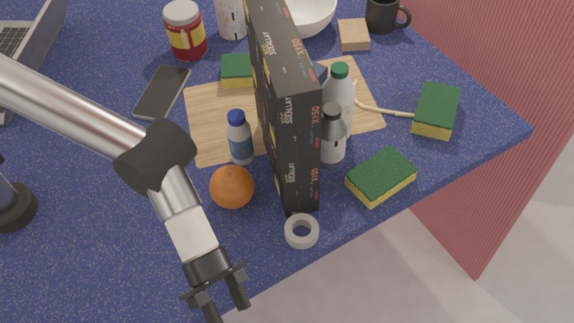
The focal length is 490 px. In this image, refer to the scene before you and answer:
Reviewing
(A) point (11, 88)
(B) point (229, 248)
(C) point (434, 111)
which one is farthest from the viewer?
(C) point (434, 111)

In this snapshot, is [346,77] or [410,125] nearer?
[346,77]

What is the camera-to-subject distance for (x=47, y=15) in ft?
3.063

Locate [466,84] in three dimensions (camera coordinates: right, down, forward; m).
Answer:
(0.359, -0.155, 0.993)

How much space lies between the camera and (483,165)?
1.322m

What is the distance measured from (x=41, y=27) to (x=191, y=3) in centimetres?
28.5

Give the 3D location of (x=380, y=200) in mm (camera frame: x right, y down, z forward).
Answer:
(155, 64, 820)

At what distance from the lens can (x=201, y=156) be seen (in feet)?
2.972

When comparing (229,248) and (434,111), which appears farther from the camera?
(434,111)

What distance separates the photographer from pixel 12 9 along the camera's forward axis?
120.3 centimetres

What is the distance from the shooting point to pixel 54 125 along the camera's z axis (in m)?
0.545

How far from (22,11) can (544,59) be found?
1.188 meters

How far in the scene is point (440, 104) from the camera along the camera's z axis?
91.1 centimetres

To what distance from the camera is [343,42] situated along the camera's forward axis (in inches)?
41.22

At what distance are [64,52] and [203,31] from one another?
32.7 centimetres

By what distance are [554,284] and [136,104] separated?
1.427m

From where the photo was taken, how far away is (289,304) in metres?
1.607

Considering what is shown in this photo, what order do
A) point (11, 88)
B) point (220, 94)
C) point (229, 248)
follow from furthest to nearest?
1. point (220, 94)
2. point (229, 248)
3. point (11, 88)

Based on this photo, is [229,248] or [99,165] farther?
[99,165]

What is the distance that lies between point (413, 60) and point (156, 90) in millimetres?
536

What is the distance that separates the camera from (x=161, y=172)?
21.47 inches

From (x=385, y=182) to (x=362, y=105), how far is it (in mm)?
200

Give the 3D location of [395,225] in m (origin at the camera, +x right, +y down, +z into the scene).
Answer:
(0.388, 0.230, 1.766)
